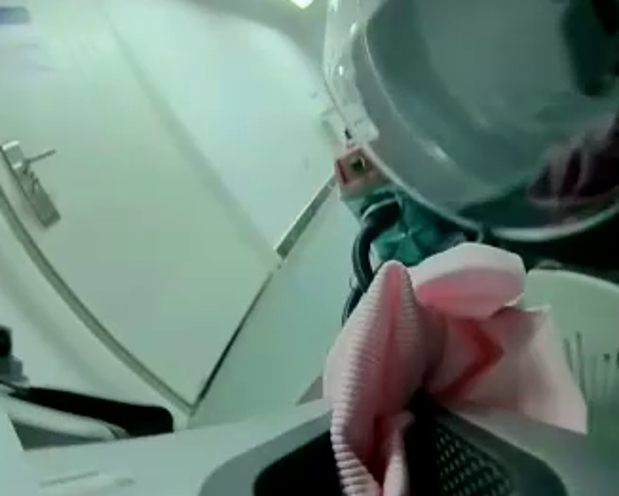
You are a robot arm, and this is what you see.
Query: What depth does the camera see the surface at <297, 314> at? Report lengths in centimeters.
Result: about 124.3 cm
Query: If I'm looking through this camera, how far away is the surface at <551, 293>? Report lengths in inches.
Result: about 6.9 in
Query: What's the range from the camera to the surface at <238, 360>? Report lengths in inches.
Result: about 48.9 in
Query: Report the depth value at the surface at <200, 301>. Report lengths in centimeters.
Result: about 133.7 cm
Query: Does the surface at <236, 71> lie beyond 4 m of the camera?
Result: no
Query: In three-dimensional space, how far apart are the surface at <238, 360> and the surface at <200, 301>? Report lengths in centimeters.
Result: about 31.7 cm
